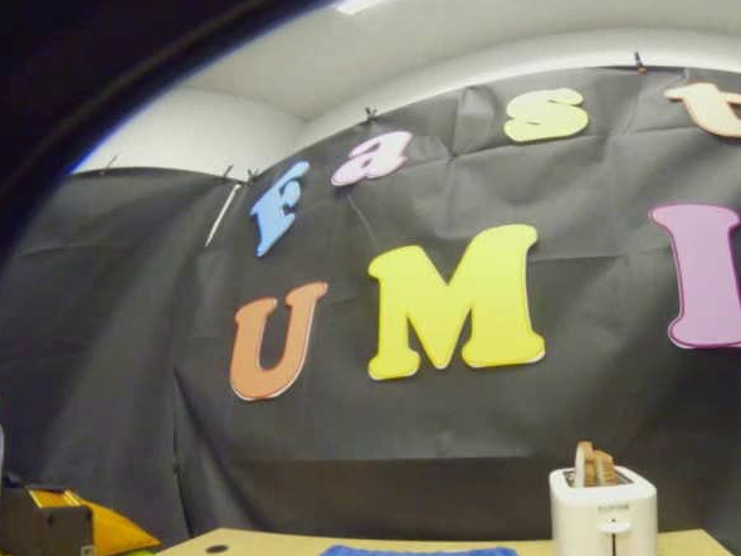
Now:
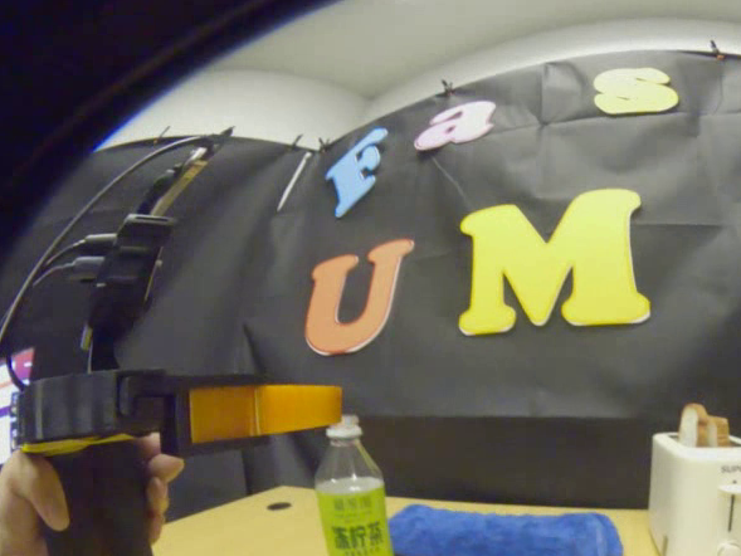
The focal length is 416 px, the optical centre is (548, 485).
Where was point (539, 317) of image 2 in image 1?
[440, 360]
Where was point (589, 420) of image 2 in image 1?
[491, 458]
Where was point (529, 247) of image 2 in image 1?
[431, 289]
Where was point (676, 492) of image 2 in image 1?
[562, 531]
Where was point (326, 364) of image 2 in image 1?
[250, 409]
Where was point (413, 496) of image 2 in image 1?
[336, 536]
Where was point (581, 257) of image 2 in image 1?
[480, 298]
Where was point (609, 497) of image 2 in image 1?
[516, 530]
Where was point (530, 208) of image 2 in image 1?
[433, 248]
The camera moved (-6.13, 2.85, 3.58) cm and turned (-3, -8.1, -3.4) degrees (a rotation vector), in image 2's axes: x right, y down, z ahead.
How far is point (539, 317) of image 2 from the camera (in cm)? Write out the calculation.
In image 1: (440, 360)
Lens distortion: too large to triangulate
Estimated depth ≈ 66.4 cm
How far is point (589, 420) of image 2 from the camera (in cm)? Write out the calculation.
In image 1: (491, 458)
Lens distortion: too large to triangulate
Estimated depth ≈ 68.1 cm
